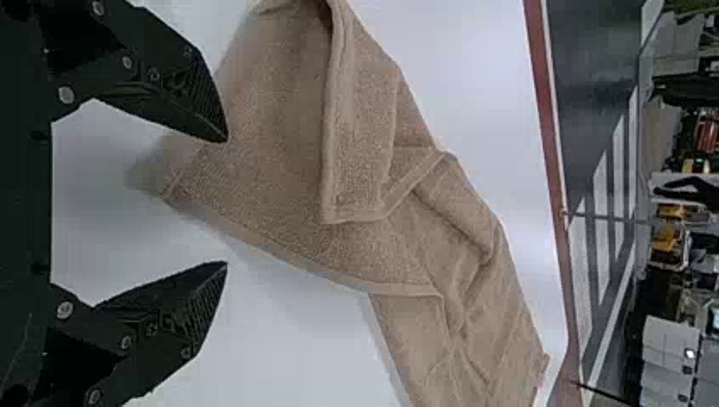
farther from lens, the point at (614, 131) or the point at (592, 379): point at (592, 379)
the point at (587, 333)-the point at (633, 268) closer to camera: point at (587, 333)
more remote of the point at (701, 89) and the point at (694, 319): point at (694, 319)
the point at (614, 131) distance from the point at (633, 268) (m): 3.7
